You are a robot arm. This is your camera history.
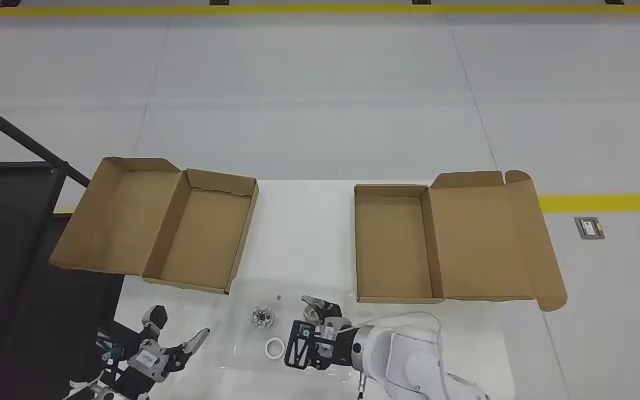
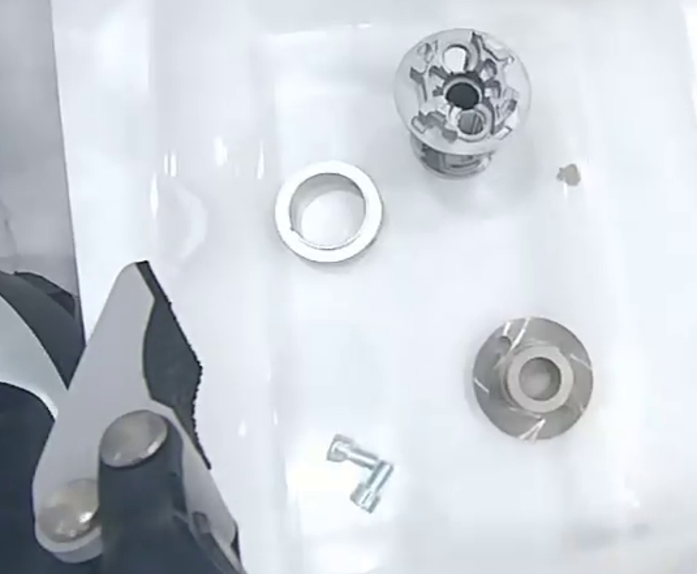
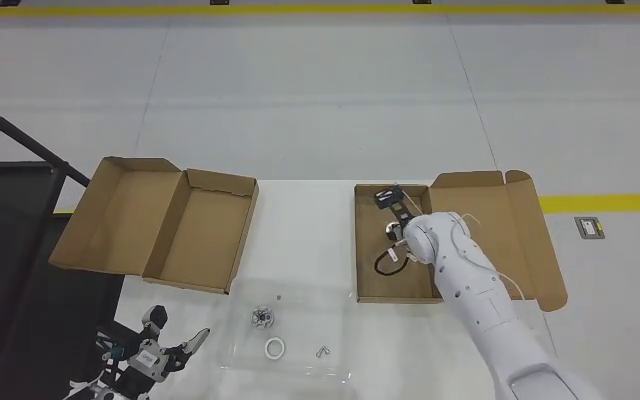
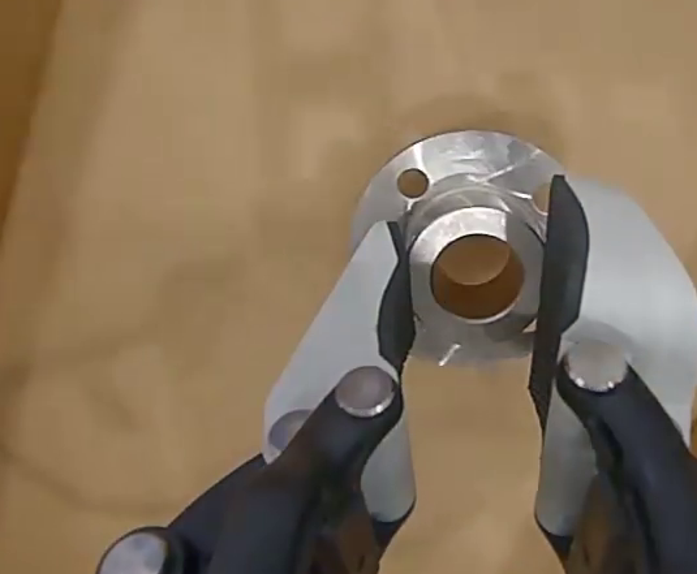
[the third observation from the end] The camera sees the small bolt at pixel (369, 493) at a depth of 29.0 cm.
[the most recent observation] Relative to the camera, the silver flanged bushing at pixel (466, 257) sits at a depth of 12.8 cm.
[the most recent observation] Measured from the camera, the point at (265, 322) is 17.6 cm away.
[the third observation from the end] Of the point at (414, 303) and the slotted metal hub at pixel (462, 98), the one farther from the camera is the point at (414, 303).
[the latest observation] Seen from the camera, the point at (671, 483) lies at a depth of 7.0 cm.
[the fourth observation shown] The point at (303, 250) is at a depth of 16.5 cm.
